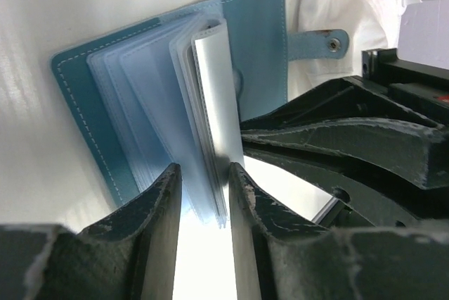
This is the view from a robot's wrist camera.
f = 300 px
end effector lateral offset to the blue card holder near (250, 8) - right by 0.029 meters
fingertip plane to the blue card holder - 0.100 meters
